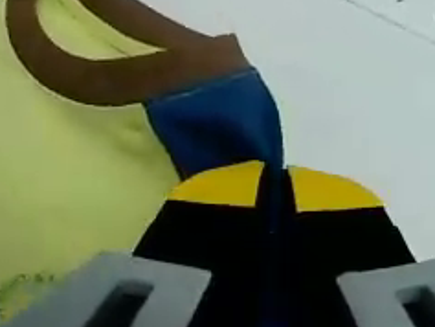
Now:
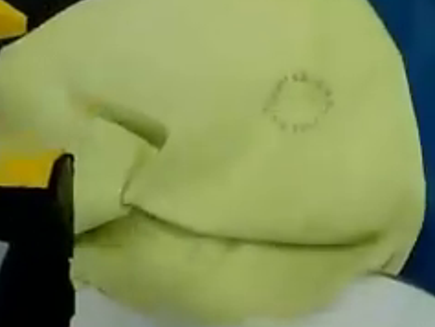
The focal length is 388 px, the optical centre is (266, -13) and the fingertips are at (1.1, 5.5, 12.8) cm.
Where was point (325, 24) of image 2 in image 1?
[98, 201]
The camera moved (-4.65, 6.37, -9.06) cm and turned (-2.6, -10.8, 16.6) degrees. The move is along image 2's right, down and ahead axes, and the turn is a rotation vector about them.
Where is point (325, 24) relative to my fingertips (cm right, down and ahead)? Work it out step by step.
In image 1: (98, 201)
Lens distortion: too large to triangulate
Estimated depth ≈ 21.9 cm
Right of the camera = (x - centre x) × depth / focal length = (325 - 266) × 21.9 / 388 = 3.3 cm
Down from the camera = (y - centre y) × depth / focal length = (24 - (-13)) × 21.9 / 388 = 2.1 cm
Offset = (right, down, depth) - fingertips = (3.3, 2.1, 21.9) - (1.1, 5.5, 12.8) = (2.2, -3.4, 9.1) cm
Is that point where the fingertips would close? no
